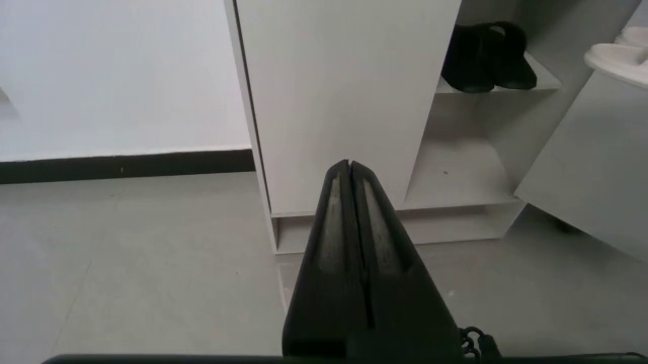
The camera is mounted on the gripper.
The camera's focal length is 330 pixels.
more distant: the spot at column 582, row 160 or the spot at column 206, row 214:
The spot at column 206, row 214
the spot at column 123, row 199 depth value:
32.3 inches
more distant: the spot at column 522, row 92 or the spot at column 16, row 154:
The spot at column 16, row 154
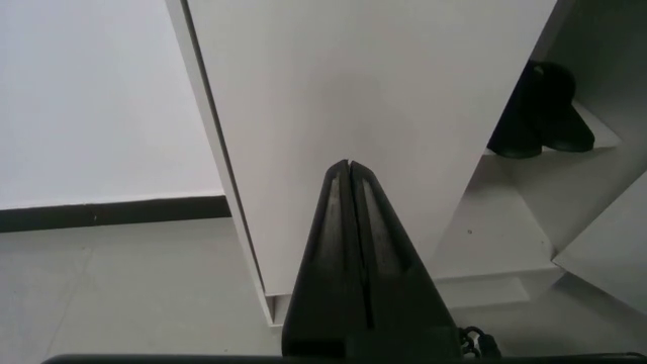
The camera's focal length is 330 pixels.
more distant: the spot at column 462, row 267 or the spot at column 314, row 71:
The spot at column 462, row 267
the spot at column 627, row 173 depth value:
16.8 inches
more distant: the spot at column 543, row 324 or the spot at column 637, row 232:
The spot at column 543, row 324
